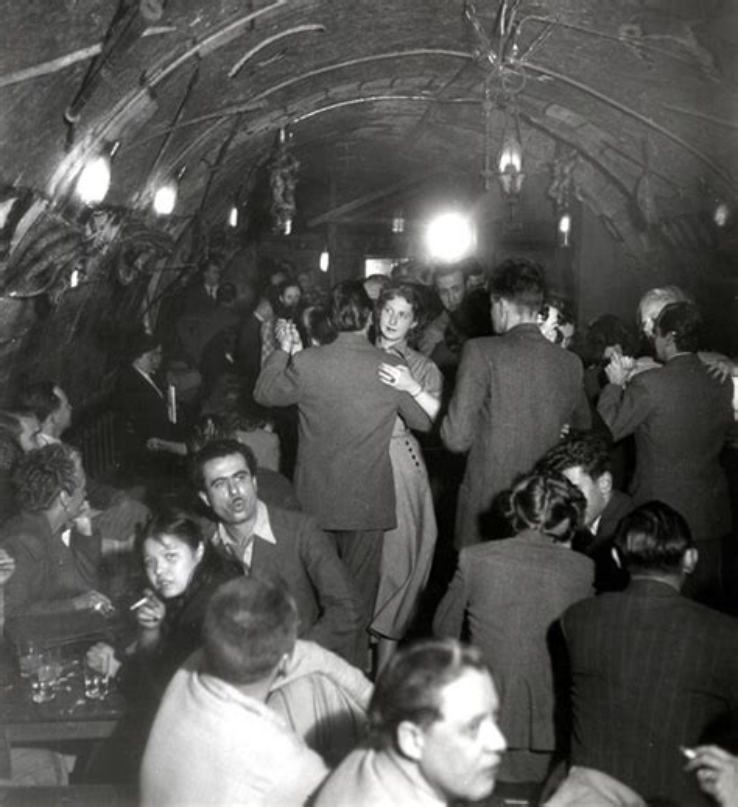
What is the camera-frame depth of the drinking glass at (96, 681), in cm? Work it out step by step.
Edge pixels: (93, 668), (93, 700)
Real size across the line of sight ≈ 12.7 cm
Size in pixels = 700 - 668 = 32 px
Focal length ≈ 920 px
Distance = focal length · real size / size in pixels = 920 · 12.7 / 32 = 365.1 cm
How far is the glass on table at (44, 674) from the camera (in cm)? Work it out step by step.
Edge pixels: (48, 650), (42, 704)
Real size across the line of sight ≈ 21.3 cm
Size in pixels = √((48 - 42)² + (704 - 650)²) = 54 px
Distance = focal length · real size / size in pixels = 920 · 21.3 / 54 = 362.9 cm
